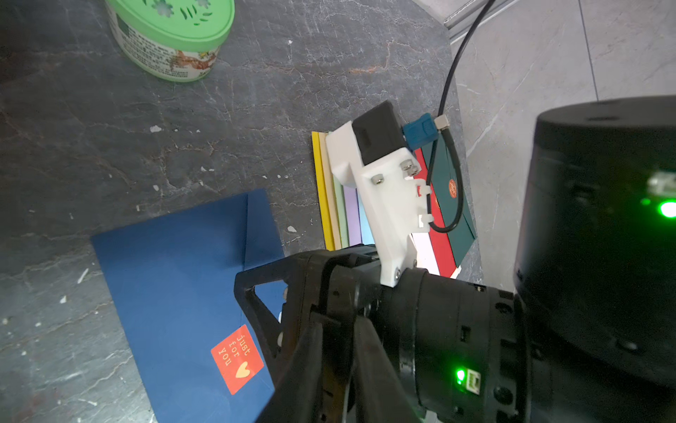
The navy envelope at (172, 260) is on the left or the right of the end effector?
I'd say left.
find the forward offset of the navy envelope at (172, 260) from the fingertips along the tool axis
In cm, please.
6.3 cm more.
